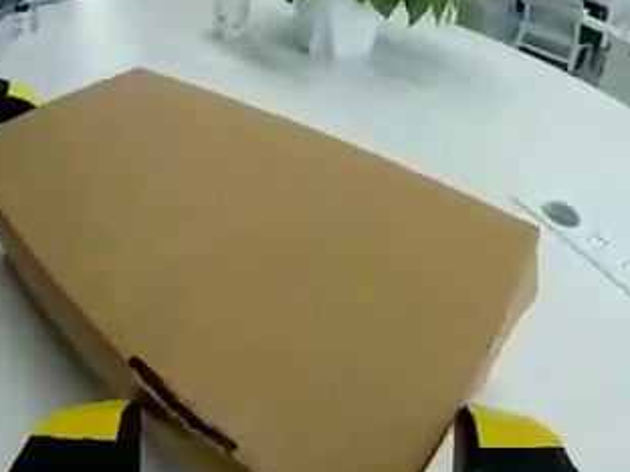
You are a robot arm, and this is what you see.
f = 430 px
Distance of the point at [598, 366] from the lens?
22.7 centimeters
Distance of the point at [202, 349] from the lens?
11.1 centimeters
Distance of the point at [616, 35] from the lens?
210.2 centimeters
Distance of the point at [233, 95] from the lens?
49.3 centimeters
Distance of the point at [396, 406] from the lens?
10.2 centimeters
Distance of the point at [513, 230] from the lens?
16.2 centimeters
